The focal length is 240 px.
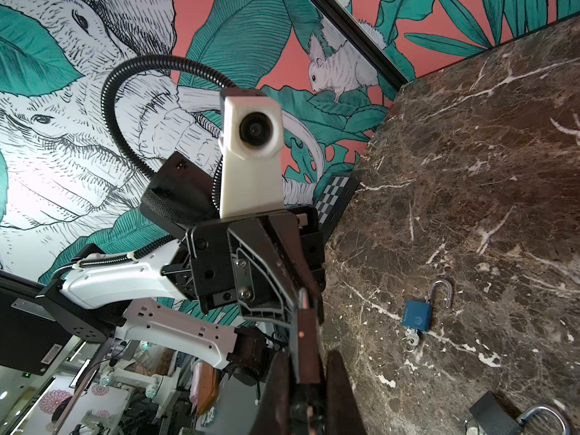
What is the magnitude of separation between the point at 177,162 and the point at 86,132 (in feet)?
1.895

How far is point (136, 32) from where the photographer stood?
611 millimetres

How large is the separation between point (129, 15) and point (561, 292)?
89.4 cm

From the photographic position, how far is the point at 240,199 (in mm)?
184

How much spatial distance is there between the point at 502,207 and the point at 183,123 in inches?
27.66

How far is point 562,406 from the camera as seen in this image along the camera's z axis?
7.29 inches

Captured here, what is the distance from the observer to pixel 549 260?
9.36 inches

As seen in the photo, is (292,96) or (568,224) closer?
(568,224)

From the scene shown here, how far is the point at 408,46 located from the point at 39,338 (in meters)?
1.273

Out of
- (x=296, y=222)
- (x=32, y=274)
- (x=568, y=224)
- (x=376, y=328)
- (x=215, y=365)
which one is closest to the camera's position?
(x=296, y=222)

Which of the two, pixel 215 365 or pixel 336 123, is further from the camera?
pixel 336 123

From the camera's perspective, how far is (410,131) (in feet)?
1.880

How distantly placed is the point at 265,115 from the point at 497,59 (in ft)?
1.769

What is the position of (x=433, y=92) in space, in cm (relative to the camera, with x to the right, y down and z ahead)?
(34.1, -27.6, 56.9)

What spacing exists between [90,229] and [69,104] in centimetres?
28.7

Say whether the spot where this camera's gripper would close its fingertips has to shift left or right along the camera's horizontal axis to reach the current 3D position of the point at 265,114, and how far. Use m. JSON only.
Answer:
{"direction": "left", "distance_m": 0.019}

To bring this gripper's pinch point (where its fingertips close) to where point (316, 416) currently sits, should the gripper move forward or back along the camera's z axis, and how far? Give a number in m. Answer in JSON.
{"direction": "back", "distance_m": 0.022}

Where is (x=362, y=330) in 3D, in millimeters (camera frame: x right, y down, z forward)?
(126, 184, 409)

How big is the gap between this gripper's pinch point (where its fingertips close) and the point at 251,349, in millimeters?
434

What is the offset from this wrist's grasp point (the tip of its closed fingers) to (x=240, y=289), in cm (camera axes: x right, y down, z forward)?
(-3.8, -0.7, 7.5)

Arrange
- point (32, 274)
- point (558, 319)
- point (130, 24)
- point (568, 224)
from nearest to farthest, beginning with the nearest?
point (558, 319), point (568, 224), point (130, 24), point (32, 274)

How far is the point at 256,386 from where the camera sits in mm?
587

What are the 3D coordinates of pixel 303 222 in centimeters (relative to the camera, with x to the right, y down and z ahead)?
(1.2, 0.4, 20.3)

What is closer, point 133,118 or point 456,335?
point 456,335

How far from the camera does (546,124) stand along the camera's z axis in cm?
30.6

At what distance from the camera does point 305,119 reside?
0.737m

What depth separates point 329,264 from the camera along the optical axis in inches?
23.71
